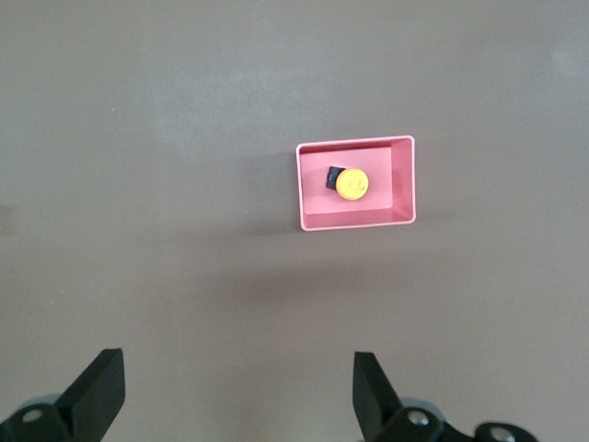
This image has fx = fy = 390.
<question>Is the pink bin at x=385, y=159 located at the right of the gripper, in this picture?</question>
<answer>Yes</answer>
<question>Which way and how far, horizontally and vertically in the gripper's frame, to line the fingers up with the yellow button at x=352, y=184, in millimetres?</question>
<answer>Right: 114 millimetres / up: 65 millimetres</answer>
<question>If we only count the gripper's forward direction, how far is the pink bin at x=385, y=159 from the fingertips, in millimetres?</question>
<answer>393 millimetres</answer>
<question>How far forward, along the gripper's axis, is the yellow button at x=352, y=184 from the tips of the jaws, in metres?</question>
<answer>0.315 metres</answer>
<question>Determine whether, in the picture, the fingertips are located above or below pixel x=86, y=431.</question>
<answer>Above</answer>
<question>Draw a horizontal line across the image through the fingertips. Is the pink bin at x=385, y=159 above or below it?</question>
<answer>Above</answer>
